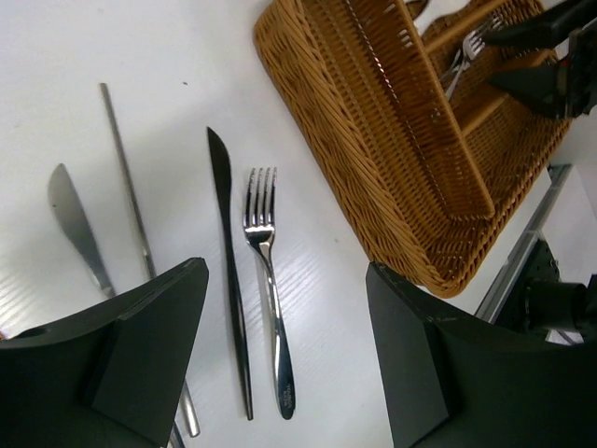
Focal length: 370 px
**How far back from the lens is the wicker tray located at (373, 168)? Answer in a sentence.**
The depth is 272 mm.

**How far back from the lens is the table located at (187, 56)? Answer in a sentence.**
The depth is 259 mm.

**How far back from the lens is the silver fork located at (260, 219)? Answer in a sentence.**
The depth is 281 mm.

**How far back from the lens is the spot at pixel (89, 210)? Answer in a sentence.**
The depth is 218 mm.

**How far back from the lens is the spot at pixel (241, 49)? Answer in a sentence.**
The depth is 284 mm.

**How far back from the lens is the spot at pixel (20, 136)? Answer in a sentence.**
The depth is 202 mm.

